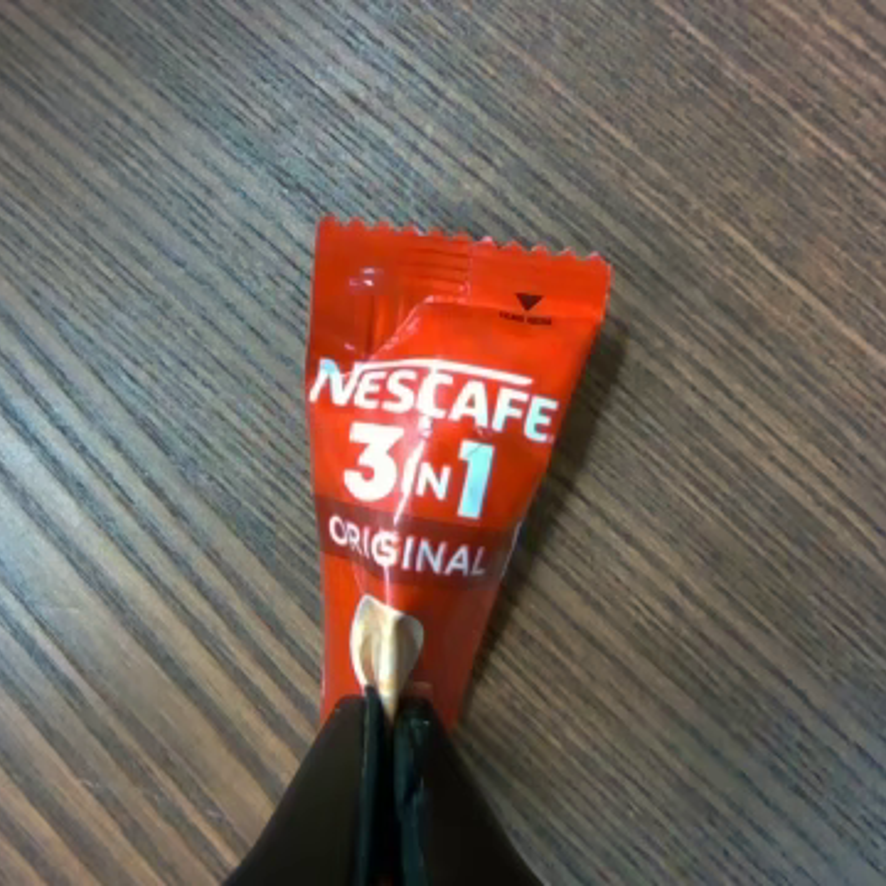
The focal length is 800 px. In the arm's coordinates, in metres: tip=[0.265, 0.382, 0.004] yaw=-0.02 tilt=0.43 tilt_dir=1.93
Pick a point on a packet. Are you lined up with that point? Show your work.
Packet: pixel (456, 318)
Spot straight below the gripper: (407, 683)
Error right in the image ≈ 0.007 m
Error up in the image ≈ 0.049 m
Image right, in the arm's axes = (cos(yaw), sin(yaw)) = (cos(-0.02), sin(-0.02)) = (1.000, -0.020)
Image up, in the arm's axes = (-sin(yaw), cos(yaw)) = (0.020, 1.000)
Move = error right × image right + error up × image up = 0.007 × (1.000, -0.020) + 0.049 × (0.020, 1.000) = (0.008, 0.049) m
Target = tip + move = (0.265, 0.382) + (0.008, 0.049) = (0.273, 0.431) m
Length of the move = √(0.008² + 0.049²) = 0.050 m
Lined up (within 0.02 m)? 0.050 ≥ 0.02, so no
